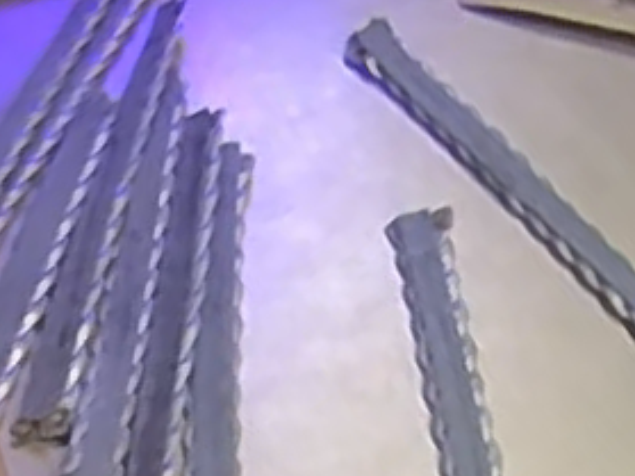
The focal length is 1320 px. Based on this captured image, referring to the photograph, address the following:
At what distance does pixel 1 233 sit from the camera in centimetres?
32.1

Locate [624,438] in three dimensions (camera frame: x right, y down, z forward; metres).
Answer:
(0.070, 0.046, 0.307)

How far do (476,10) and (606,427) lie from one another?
0.137m

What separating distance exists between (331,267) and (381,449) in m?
0.053

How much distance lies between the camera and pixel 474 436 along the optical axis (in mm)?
298

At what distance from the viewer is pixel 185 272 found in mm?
313

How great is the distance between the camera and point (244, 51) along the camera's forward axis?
1.204 ft

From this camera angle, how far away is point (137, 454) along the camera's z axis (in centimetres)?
28.2

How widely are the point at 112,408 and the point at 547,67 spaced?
0.163 meters

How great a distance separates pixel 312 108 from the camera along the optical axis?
0.362 metres

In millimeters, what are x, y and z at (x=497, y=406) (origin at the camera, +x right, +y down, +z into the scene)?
(41, 39, 305)

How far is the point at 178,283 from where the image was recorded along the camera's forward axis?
31.2 centimetres

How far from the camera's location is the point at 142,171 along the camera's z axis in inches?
12.99

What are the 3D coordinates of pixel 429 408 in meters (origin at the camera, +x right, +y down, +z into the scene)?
(0.025, 0.039, 0.304)

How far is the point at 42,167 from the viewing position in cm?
33.3
